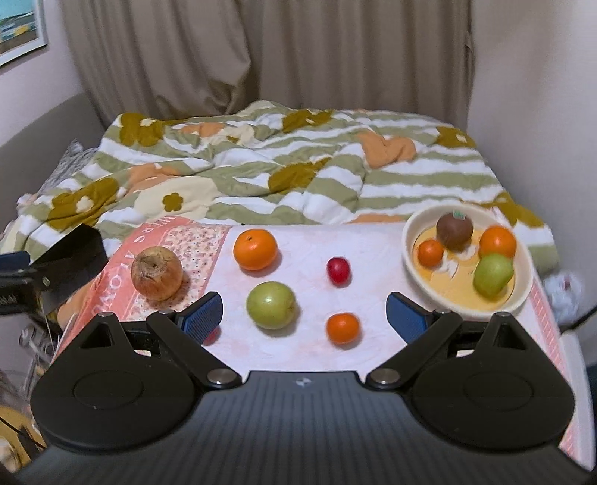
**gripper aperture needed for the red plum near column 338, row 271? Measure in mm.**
30 millimeters

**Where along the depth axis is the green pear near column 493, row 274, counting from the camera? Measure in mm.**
I'd estimate 272 millimeters.

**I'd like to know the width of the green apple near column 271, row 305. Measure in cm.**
Roughly 5.4 centimeters.

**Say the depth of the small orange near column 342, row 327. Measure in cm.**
About 26.8 centimeters.

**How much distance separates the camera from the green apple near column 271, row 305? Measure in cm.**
It's about 27.9 centimeters away.

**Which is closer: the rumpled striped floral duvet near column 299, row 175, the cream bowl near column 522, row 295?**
The cream bowl, it seems.

